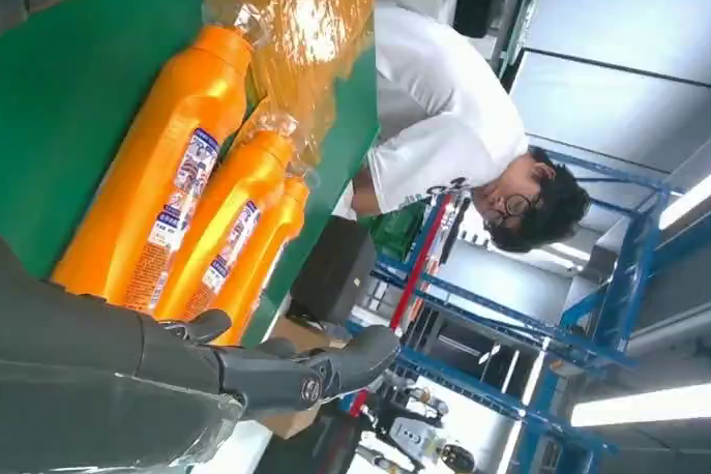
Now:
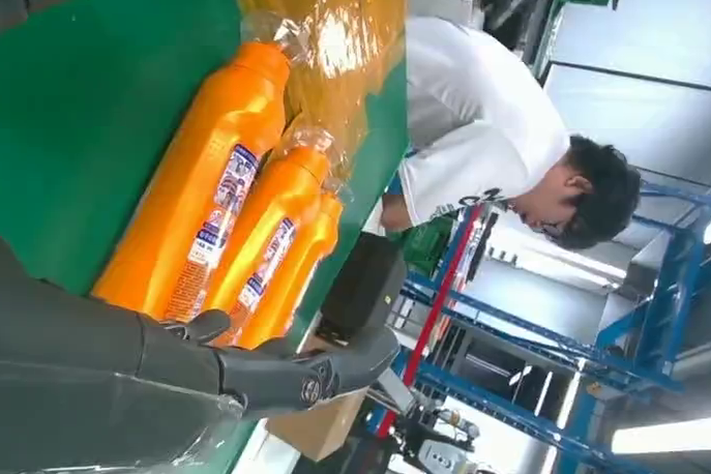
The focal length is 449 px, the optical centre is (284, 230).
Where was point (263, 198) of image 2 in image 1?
[226, 181]
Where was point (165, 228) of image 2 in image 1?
[124, 211]
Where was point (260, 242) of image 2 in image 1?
[223, 225]
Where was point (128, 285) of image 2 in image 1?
[88, 267]
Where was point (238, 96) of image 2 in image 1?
[198, 80]
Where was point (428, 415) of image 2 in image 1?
[401, 394]
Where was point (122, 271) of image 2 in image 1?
[82, 253]
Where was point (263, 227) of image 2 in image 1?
[226, 210]
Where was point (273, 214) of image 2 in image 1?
[236, 197]
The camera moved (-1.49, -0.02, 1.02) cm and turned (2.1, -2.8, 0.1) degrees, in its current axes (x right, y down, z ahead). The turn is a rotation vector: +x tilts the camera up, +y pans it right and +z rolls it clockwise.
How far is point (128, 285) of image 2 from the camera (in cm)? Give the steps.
Match in image 1: (88, 267)
Lens distortion: small
Corrected for the turn = (88, 267) rotated by (-2.1, 2.8, -0.1) degrees = (113, 283)
Disparity in x = 113 - 128 = -15 px
Pixels from centre = 113 - 284 = -171 px
Depth = (focal length * move right - pixels from centre * move ahead) / disparity = (449 * (-1.49) - (-171) * 1.02) / (-15) = (-669.01 - (-174.42)) / (-15) = -494.59 / (-15) = 33.0 cm
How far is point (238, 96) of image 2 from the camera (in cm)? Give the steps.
Match in image 1: (198, 80)
Lens distortion: small
Corrected for the turn = (198, 80) rotated by (-2.1, 2.8, -0.1) degrees = (221, 99)
Disparity in x = 221 - 238 = -17 px
Pixels from centre = 221 - 284 = -63 px
Depth = (focal length * move right - pixels from centre * move ahead) / disparity = (449 * (-1.49) - (-63) * 1.02) / (-17) = (-669.01 - (-64.26)) / (-17) = -604.75 / (-17) = 35.6 cm
